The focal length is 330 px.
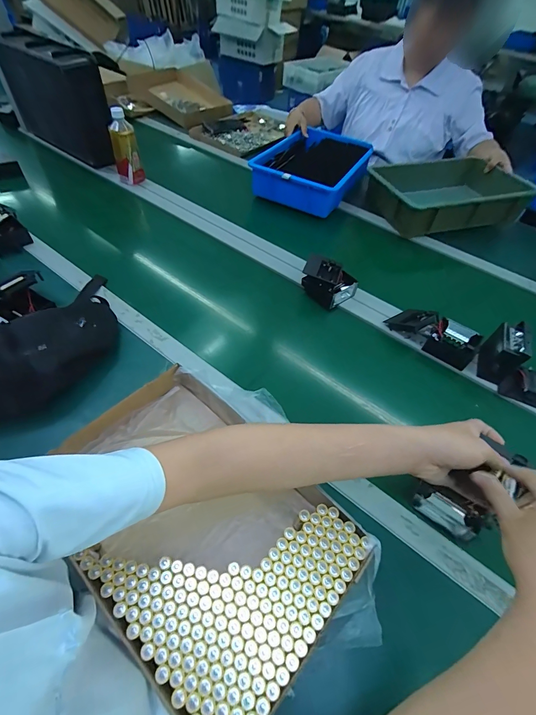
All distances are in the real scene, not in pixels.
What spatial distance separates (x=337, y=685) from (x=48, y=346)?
604mm

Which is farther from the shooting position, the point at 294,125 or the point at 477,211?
the point at 294,125

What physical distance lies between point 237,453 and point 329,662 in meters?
0.289

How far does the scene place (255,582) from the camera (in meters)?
0.369

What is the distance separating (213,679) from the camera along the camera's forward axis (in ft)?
1.055

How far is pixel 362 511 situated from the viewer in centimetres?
46.4

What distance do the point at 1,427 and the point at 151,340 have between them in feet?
0.867

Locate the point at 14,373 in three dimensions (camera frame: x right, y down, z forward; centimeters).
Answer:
(-37.8, 2.4, 49.7)

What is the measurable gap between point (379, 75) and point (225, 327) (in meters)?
1.212

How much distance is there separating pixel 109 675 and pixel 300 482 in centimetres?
24.0

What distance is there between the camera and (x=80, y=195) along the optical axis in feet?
4.260

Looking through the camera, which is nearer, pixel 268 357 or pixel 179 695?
pixel 179 695

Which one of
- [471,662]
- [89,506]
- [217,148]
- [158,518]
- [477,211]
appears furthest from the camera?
[217,148]

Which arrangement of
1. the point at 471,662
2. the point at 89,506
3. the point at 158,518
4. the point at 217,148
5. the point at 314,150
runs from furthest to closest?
the point at 217,148 > the point at 314,150 > the point at 158,518 > the point at 471,662 > the point at 89,506

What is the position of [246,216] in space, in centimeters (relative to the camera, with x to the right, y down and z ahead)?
(-8.0, -52.0, 122.6)

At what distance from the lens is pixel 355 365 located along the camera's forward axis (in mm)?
1552

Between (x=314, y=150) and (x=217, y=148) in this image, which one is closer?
(x=314, y=150)

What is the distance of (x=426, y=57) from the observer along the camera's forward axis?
1155 mm

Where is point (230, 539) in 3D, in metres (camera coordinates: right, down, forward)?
(-0.049, 0.238, 0.437)

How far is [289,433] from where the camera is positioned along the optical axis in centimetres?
37.6

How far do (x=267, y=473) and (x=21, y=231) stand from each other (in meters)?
0.827

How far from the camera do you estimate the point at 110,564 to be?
37.4 centimetres

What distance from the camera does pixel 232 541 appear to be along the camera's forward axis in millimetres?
435
